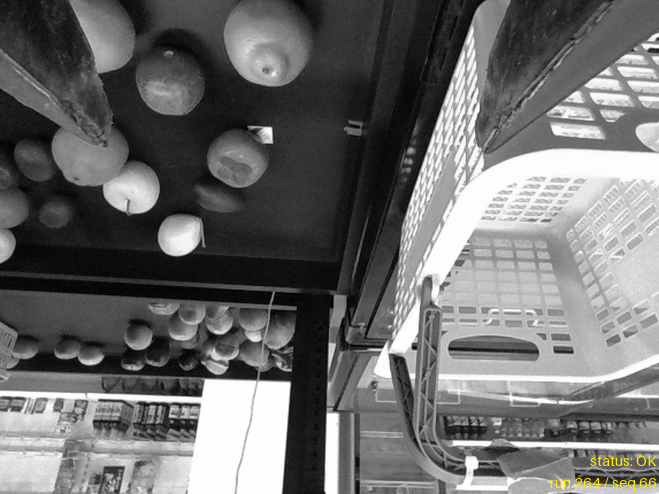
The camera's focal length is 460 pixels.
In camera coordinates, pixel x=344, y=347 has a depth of one hundred six centimetres.
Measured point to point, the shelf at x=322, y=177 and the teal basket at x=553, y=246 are thirty-seven centimetres apart.
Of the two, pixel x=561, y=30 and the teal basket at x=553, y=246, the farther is the teal basket at x=553, y=246.
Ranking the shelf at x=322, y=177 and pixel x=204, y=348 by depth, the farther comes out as pixel x=204, y=348.
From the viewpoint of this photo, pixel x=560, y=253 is fifty-five centimetres away.
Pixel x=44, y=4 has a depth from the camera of eight centimetres.
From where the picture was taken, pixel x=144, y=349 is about one hundred fifty-five centimetres away.
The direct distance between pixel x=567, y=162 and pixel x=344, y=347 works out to ninety-one centimetres.
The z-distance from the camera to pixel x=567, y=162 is twenty centimetres.
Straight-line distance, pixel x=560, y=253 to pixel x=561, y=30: fifty-four centimetres.
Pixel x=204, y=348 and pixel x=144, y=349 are twenty-five centimetres apart.
